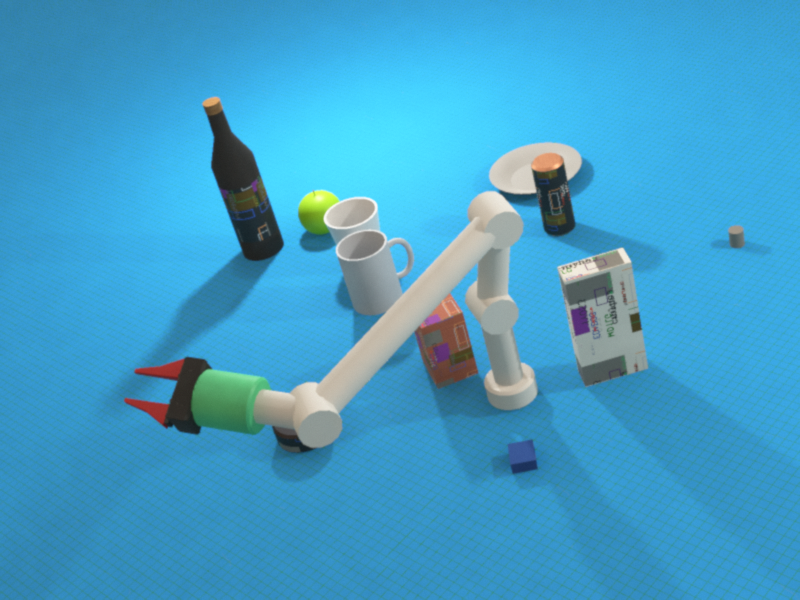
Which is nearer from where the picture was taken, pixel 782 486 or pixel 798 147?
pixel 782 486

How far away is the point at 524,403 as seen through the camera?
184.0 cm

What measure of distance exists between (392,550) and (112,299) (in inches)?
34.39

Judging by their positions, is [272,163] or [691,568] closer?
[691,568]

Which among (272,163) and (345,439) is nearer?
(345,439)

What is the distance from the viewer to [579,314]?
1776 mm

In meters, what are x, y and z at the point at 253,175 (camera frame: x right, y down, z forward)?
(-0.250, -0.212, 2.232)

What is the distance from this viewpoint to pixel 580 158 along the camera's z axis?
2295mm

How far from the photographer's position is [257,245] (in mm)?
2295

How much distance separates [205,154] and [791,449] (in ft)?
4.734

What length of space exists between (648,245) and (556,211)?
0.158m

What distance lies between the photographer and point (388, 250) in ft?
6.798

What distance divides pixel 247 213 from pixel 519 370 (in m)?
0.653

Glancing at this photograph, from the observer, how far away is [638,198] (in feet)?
7.198

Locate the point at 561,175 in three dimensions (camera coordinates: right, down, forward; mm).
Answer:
(258, -199, 2095)

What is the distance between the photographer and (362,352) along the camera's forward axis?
5.243 ft

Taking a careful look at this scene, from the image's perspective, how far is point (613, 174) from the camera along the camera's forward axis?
2270 millimetres
